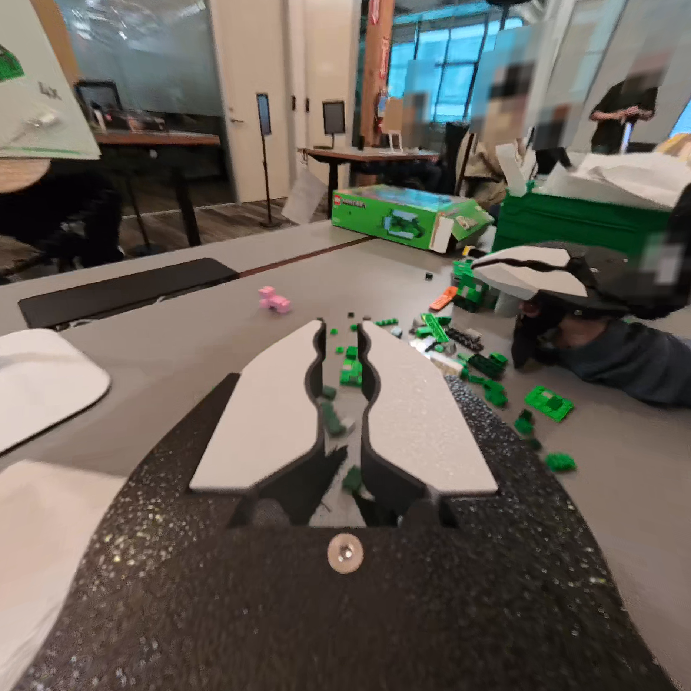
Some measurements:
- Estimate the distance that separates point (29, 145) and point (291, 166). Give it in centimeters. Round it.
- It's about 475 cm.
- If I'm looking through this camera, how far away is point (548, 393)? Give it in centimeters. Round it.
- Depth: 29 cm.
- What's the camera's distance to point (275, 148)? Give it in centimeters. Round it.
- Roughly 400 cm from the viewpoint.
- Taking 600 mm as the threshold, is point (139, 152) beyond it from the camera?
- yes
